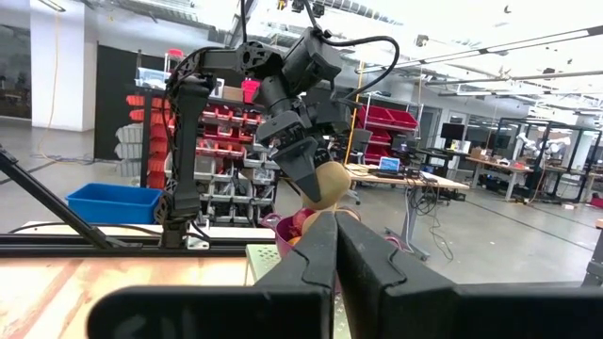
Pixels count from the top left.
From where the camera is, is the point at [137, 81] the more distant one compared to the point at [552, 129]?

Nope.

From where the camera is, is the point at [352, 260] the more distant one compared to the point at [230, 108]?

Nope.

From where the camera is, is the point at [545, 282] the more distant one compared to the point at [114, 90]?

Nope.

